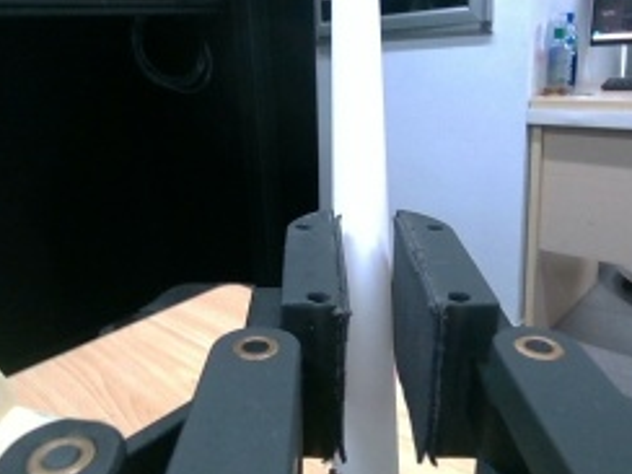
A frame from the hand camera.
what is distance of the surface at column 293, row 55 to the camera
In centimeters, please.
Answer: around 170.4 centimeters
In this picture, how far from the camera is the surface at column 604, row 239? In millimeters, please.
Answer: around 1410 millimeters
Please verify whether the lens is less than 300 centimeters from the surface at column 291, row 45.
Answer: yes
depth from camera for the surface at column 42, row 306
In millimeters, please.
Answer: around 1573 millimeters
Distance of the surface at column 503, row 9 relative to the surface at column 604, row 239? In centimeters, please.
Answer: around 64.0 centimeters
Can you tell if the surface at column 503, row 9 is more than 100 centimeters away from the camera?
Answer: yes
